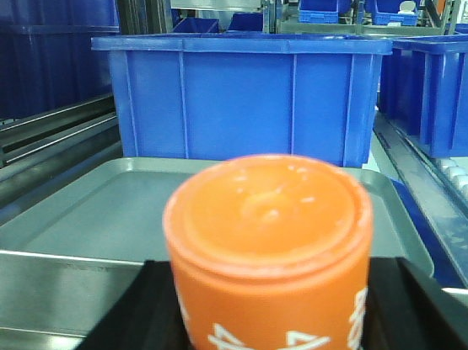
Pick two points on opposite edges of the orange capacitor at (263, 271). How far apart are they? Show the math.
Real span ≈ 4.0 cm
Edges: (172, 271), (368, 271)
Span in the image = 368 − 172 = 196 px
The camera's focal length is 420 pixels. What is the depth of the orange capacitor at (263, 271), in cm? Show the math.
Distance from the camera = focal length × real span ÷ span in the image = 420 × 4.0 ÷ 196 = 8.6 cm
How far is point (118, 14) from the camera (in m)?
1.00
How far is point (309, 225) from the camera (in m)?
0.08
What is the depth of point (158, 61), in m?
0.51
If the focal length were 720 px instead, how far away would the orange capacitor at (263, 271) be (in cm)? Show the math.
Distance from the camera = focal length × real span ÷ span in the image = 720 × 4.0 ÷ 196 = 14.7 cm
